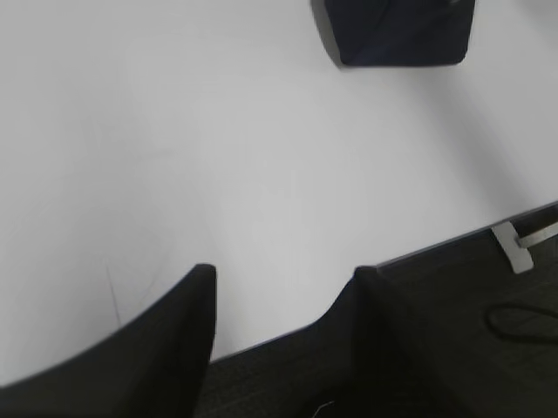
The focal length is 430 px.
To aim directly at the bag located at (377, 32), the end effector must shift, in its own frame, up.
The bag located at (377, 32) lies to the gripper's right.
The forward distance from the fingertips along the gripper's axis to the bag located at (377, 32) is 35.2 cm.
